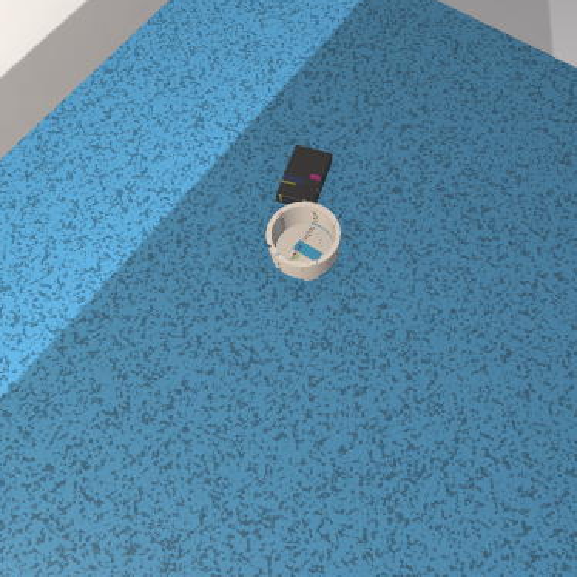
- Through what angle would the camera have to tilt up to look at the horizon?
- 64°
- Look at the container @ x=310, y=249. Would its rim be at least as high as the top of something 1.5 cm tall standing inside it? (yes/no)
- yes
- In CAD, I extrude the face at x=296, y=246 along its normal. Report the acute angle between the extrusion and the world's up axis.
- 0°
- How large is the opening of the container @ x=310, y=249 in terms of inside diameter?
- 6.1 cm
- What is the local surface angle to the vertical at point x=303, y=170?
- 90°
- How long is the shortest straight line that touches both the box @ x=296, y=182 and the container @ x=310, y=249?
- 1.1 cm
